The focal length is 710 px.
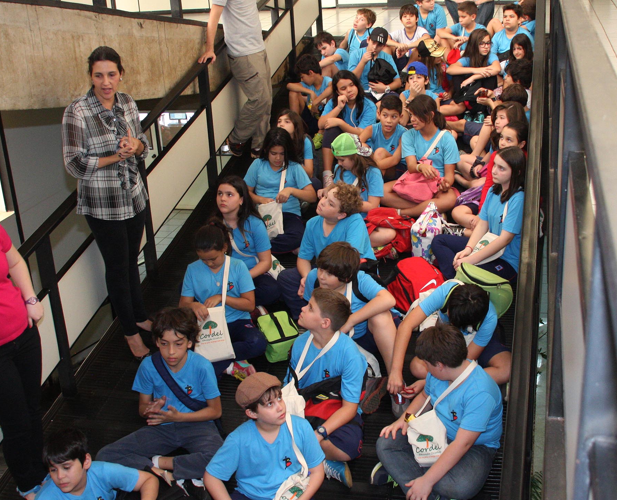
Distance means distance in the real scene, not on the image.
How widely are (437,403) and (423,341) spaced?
1.02ft

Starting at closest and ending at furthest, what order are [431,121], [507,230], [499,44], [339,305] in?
[339,305] → [507,230] → [431,121] → [499,44]

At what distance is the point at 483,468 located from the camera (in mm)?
3106

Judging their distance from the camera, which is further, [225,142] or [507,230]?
[225,142]

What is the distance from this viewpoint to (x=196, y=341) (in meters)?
3.95

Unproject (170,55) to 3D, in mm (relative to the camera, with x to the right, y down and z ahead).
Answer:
(-1085, -1532, 5511)

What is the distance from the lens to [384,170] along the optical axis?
6.00m

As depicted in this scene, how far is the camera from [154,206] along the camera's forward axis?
15.6ft

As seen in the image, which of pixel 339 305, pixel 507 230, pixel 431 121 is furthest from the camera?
pixel 431 121

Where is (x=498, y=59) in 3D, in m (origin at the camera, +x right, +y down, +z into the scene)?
(1.88, -1.89, 7.04)

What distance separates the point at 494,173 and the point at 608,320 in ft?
12.4

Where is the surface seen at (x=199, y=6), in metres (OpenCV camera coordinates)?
(-1.80, -4.05, 11.62)

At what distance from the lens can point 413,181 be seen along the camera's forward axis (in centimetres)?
548

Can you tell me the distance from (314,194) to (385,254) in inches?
31.4

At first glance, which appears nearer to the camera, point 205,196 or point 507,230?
point 507,230

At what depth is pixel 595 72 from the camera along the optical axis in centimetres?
108

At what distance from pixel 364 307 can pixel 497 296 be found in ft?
2.34

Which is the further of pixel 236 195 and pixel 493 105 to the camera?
pixel 493 105

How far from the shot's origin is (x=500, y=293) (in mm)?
3849

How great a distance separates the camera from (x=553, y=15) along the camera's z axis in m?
3.21

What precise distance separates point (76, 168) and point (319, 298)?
1.53 metres

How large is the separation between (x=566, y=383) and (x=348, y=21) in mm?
11914

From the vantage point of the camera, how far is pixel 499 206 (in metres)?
4.31
